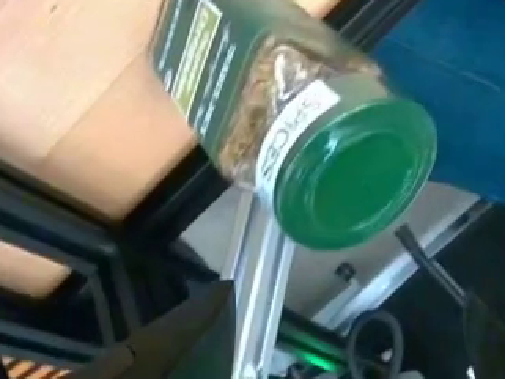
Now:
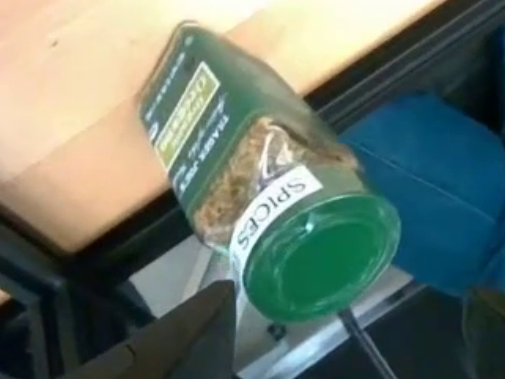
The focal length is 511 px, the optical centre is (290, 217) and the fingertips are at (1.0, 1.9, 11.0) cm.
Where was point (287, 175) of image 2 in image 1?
[301, 94]
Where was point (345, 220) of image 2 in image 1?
[370, 132]
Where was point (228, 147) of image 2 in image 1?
[239, 77]
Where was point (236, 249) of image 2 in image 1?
[262, 182]
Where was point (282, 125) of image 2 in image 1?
[291, 43]
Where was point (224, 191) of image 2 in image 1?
[242, 125]
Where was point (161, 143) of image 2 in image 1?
[177, 90]
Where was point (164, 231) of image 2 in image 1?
[205, 183]
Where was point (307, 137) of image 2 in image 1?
[322, 52]
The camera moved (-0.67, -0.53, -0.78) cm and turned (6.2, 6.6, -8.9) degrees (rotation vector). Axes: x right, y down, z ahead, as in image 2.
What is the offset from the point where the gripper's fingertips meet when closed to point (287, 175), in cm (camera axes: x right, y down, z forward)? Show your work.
Match in image 1: (301, 94)
Lens distortion: small
Corrected for the turn = (301, 94) rotated by (-6.2, -6.6, 8.9) degrees = (257, 149)
Parallax in x = 257 − 287 = -30 px
Pixels from centre = 257 − 290 = -33 px
Depth = (focal length × move right − pixels from centre × move ahead) / parallax = (511 × (-0.67) − (-33) × (-0.78)) / (-30) = (-342.37 − 25.74) / (-30) = -368.11 / (-30) = 12.3 cm
Right of the camera = (x − centre x) × depth / focal length = (287 − 290) × 12.3 / 511 = -0.1 cm
Down from the camera = (y − centre y) × depth / focal length = (175 − 217) × 12.3 / 511 = -1.0 cm
Offset = (right, down, depth) − fingertips = (-0.1, -1.0, 12.3) − (1.0, 1.9, 11.0) = (-1.1, -2.9, 1.3) cm
Between the fingers? no
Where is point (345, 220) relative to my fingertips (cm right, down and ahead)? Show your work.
Match in image 1: (370, 132)
Lens distortion: small
Corrected for the turn = (370, 132) rotated by (-6.2, -6.6, 8.9) degrees = (318, 197)
Parallax in x = 318 − 345 = -27 px
Pixels from centre = 318 − 290 = 28 px
Depth = (focal length × move right − pixels from centre × move ahead) / parallax = (511 × (-0.67) − 28 × (-0.78)) / (-27) = (-342.37 − (-21.84)) / (-27) = -320.53 / (-27) = 11.9 cm
Right of the camera = (x − centre x) × depth / focal length = (345 − 290) × 11.9 / 511 = 1.3 cm
Down from the camera = (y − centre y) × depth / focal length = (220 − 217) × 11.9 / 511 = 0.1 cm
Offset = (right, down, depth) − fingertips = (1.3, 0.1, 11.9) − (1.0, 1.9, 11.0) = (0.3, -1.8, 0.9) cm
Between the fingers? no
